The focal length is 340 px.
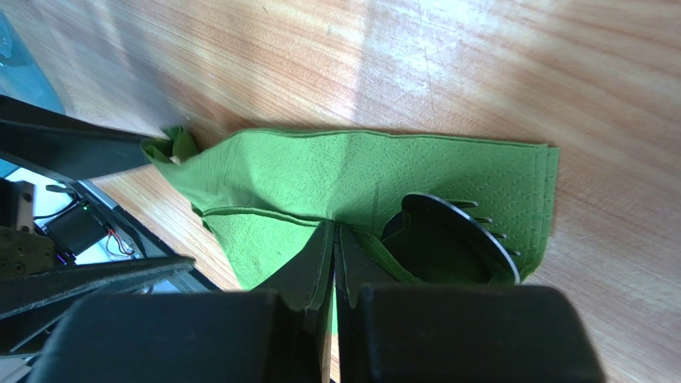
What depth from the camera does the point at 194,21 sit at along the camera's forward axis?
0.126 m

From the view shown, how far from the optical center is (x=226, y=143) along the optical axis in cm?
15.6

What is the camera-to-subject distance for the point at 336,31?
0.306ft

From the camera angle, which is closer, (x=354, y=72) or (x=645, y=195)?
(x=645, y=195)

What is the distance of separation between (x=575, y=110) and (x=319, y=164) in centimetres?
8.0

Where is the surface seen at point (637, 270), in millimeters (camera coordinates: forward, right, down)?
(83, 74, 20)

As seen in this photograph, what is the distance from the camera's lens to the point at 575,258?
91 millimetres

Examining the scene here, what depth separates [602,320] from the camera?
9.8 cm

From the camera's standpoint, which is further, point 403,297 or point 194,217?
point 194,217

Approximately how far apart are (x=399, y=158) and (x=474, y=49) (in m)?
0.039

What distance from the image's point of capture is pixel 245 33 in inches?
4.52

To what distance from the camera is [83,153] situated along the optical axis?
0.179 m

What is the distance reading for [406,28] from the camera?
8.1 cm

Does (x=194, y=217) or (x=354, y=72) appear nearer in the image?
(x=354, y=72)

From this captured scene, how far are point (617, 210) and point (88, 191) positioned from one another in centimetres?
59.2

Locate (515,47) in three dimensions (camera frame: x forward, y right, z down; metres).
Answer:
(0.070, 0.037, -0.029)
